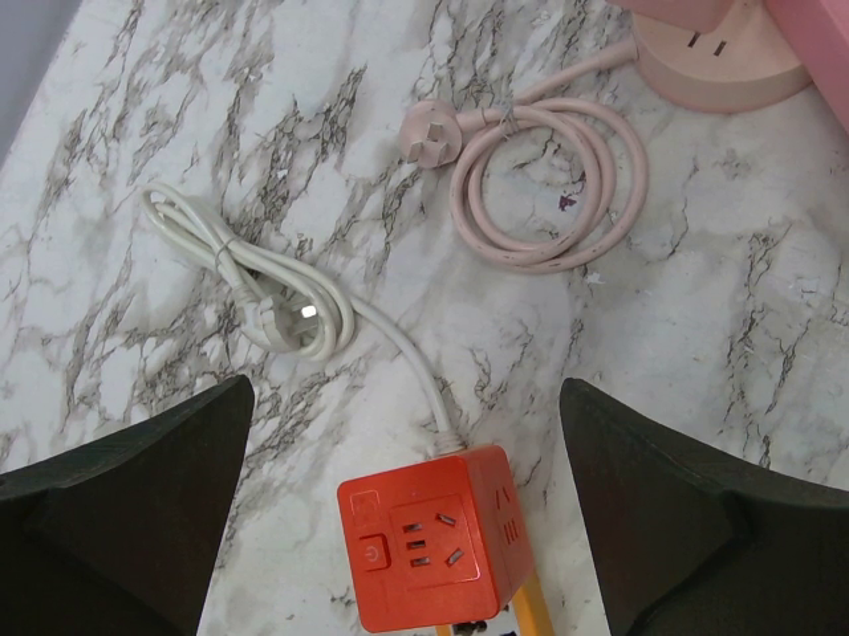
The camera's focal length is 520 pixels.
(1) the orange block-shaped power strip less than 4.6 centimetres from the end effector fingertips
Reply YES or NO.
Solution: NO.
